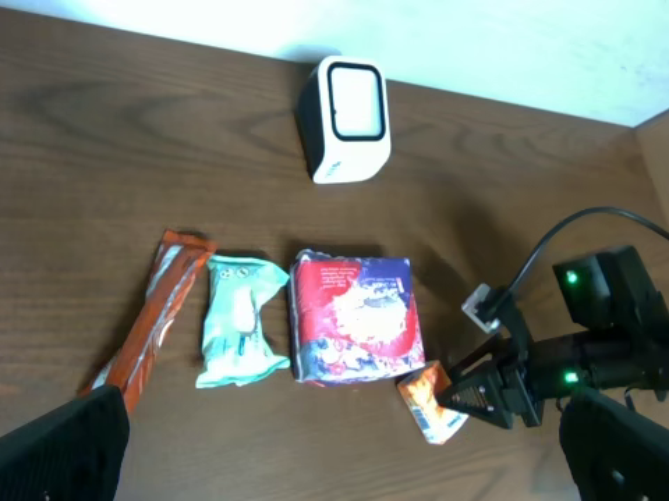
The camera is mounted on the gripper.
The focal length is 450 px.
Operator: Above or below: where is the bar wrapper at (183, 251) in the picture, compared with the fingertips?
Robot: above
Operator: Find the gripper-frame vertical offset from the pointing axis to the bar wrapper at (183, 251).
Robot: down: 4.3 in
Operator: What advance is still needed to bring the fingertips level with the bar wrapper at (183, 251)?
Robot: approx. 11.8 in
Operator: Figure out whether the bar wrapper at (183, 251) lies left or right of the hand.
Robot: left
